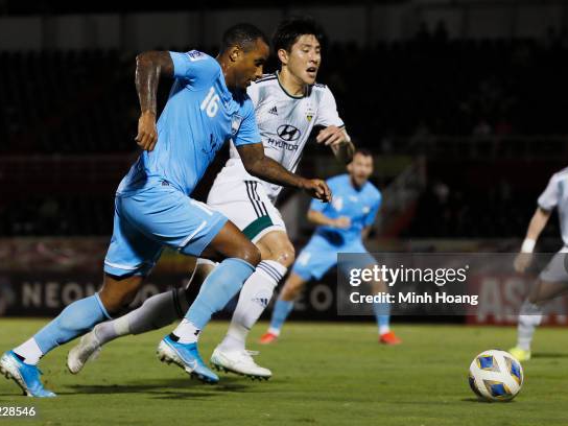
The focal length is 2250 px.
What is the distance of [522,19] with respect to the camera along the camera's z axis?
5460 cm

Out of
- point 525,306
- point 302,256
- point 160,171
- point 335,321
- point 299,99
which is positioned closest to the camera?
point 160,171

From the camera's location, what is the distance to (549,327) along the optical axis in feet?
120

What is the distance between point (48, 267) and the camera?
134ft

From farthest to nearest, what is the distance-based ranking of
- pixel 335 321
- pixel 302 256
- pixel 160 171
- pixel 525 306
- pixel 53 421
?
1. pixel 335 321
2. pixel 302 256
3. pixel 525 306
4. pixel 160 171
5. pixel 53 421

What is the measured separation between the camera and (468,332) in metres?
32.6

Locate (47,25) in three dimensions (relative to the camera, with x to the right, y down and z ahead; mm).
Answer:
(-6543, -5185, 62207)

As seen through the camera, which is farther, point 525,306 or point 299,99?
point 525,306

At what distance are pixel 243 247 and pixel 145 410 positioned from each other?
5.34 ft

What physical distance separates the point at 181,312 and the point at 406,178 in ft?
89.7

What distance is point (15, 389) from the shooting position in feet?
47.5

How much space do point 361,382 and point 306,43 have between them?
2.79 m

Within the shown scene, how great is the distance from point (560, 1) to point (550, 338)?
2599 centimetres

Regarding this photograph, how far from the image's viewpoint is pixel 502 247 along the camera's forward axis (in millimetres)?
38382

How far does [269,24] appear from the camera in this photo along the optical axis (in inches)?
2340

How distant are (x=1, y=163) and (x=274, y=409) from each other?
34637 millimetres

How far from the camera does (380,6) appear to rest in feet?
189

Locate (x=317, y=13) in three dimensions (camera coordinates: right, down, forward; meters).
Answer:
(0.89, -5.22, 58.72)

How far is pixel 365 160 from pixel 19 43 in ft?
115

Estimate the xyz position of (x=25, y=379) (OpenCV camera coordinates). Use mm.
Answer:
(-1533, 988, 13341)

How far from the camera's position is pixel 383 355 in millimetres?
22674

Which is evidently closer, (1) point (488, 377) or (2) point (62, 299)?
(1) point (488, 377)

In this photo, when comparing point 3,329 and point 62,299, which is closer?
point 3,329
